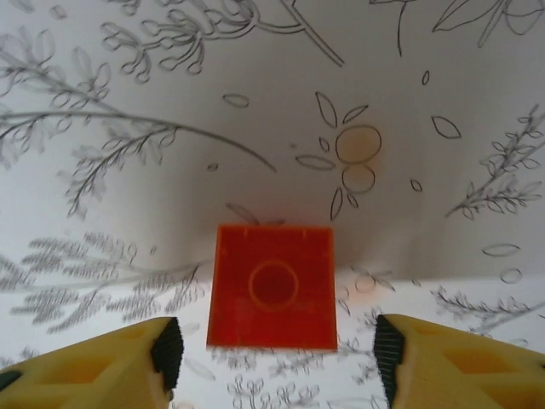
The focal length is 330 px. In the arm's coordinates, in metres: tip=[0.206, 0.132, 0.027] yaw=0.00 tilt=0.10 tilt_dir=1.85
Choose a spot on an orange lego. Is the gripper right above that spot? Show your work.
Orange lego: pixel (272, 285)
Where the gripper would land: (279, 331)
Gap right in the image ≈ -0.001 m
Gap up in the image ≈ 0.016 m
Image right, in the arm's axes = (cos(yaw), sin(yaw)) = (cos(0.00), sin(0.00)) = (1.000, 0.000)
Image up, in the arm's axes = (-sin(yaw), cos(yaw)) = (0.000, 1.000)
Move = gap right × image right + gap up × image up = -0.001 × (1.000, 0.000) + 0.016 × (0.000, 1.000) = (-0.001, 0.016) m
Target = tip + move = (0.206, 0.132) + (-0.001, 0.016) = (0.205, 0.148) m
Length of the move = √((-0.001)² + 0.016²) = 0.016 m
Lined up (within 0.02 m)? 0.016 < 0.02, so yes
